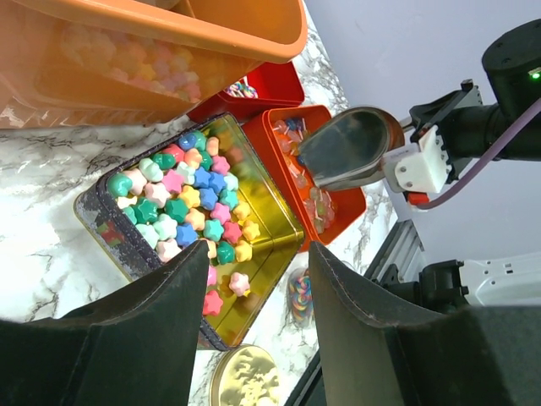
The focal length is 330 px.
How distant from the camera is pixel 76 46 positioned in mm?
151

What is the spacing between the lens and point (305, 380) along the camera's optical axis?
1.315 ft

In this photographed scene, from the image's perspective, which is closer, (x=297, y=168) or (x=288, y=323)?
(x=288, y=323)

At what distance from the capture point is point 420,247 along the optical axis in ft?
2.817

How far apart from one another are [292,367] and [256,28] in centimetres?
36.2

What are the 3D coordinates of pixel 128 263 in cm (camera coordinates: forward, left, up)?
(25.7, 11.2, -4.4)

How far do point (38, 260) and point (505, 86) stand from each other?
0.384 meters

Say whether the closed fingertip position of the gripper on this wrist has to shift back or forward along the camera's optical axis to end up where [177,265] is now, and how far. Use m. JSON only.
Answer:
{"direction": "back", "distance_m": 0.040}

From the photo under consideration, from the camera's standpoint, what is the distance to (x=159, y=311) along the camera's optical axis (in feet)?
0.271

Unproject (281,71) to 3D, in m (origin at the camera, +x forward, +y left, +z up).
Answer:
(0.495, -0.014, 0.203)

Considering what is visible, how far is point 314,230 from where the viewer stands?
0.407 m

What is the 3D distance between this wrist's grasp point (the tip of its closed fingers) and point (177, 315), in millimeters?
58

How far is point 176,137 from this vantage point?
0.286 m

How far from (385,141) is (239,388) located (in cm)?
37.7

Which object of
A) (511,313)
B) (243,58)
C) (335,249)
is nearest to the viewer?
(511,313)

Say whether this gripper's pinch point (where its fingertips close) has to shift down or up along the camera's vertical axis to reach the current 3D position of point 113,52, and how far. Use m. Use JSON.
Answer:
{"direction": "up", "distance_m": 0.097}

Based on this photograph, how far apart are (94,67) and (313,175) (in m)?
0.385

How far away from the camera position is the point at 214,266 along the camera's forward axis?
1.103ft

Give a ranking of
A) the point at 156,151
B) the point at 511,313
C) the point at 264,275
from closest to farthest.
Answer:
the point at 511,313 < the point at 156,151 < the point at 264,275

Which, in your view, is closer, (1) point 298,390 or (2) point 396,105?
(1) point 298,390

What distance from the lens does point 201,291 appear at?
0.130 m

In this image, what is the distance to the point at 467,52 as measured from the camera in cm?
67.6

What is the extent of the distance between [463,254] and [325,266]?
84.7 centimetres

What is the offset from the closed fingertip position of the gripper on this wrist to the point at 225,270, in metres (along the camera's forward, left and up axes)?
(0.194, 0.043, -0.047)

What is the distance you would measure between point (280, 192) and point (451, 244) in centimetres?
63.6

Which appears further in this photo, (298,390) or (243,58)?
(298,390)

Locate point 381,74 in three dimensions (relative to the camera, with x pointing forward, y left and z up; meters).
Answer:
(0.772, -0.256, 0.310)
